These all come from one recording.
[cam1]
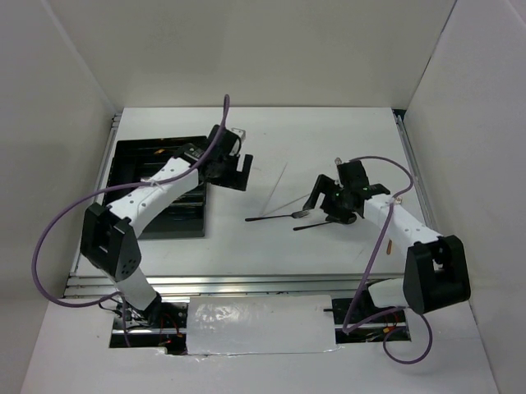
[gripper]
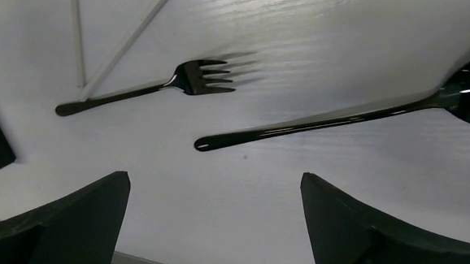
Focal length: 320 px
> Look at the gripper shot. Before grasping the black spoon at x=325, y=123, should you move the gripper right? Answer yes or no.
yes
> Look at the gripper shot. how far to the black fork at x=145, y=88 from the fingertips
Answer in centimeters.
12.0 cm
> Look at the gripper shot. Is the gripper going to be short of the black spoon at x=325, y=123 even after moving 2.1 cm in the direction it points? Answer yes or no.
yes
